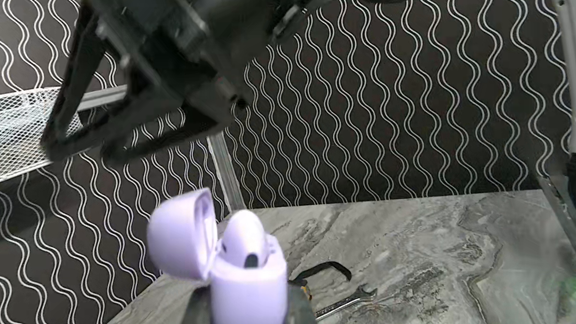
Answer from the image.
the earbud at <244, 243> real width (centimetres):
1.3
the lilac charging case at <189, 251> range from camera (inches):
3.2
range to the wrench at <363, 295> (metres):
0.466
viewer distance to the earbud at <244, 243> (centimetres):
8.5
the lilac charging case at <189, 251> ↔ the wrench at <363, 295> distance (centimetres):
46.8
